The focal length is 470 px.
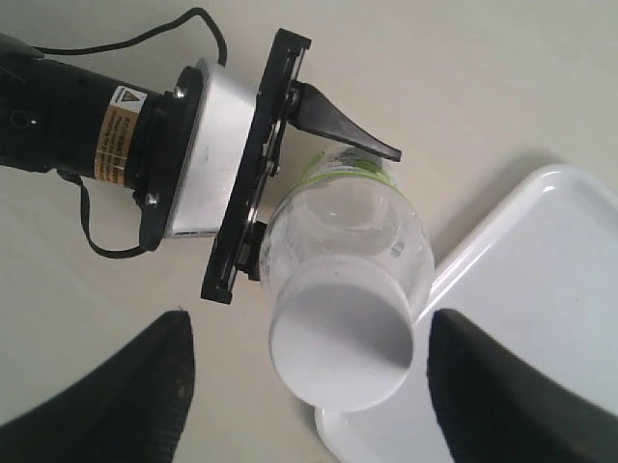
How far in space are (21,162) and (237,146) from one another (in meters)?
0.14

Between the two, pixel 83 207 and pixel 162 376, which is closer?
pixel 162 376

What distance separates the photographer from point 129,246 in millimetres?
363

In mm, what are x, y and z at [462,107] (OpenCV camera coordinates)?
(114, -78, 352)

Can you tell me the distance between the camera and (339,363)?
0.12 metres

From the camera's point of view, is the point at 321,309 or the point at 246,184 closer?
the point at 321,309

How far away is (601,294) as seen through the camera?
1.082ft

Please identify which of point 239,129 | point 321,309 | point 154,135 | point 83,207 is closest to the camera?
point 321,309

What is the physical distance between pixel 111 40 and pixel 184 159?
9.45 inches

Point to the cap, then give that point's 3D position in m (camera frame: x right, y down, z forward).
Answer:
(339, 338), at (0.008, 0.032, 0.123)

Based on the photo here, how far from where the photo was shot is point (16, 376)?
362 millimetres

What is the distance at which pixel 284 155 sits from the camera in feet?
1.18

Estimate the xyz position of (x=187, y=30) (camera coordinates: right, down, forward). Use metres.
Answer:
(-0.093, -0.143, 0.373)

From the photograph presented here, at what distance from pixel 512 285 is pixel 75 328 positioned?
0.32 meters

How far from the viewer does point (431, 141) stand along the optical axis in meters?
0.35

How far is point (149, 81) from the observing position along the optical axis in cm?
37.1

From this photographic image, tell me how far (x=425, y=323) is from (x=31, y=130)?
27.1cm

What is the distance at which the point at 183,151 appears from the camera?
0.19 meters
